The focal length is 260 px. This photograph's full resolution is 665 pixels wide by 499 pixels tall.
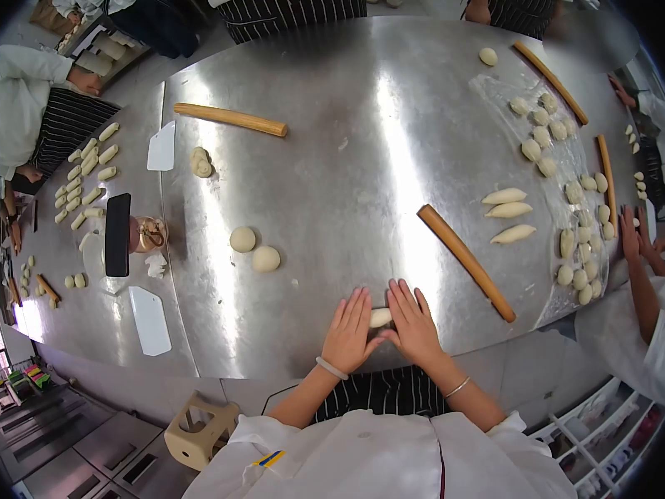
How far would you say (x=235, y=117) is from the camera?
427 mm

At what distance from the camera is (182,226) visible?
47.3 centimetres

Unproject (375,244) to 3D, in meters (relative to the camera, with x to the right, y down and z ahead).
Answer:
(0.076, -0.009, 0.447)

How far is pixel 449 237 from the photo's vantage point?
1.363ft

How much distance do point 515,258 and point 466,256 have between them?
0.14 metres

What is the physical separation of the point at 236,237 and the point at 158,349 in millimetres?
375

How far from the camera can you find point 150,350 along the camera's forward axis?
1.609 feet

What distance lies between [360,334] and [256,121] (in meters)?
0.43

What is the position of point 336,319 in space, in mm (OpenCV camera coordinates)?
(8, 124, 445)

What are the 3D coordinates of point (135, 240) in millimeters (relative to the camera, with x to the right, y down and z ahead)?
(-381, -19, 385)

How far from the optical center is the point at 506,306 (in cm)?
41.4

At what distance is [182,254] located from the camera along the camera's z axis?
1.567ft

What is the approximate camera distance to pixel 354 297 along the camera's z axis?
0.45 meters

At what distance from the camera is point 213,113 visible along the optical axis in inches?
16.90

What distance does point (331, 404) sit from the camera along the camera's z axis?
0.47 meters

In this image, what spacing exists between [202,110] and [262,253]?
33.8cm
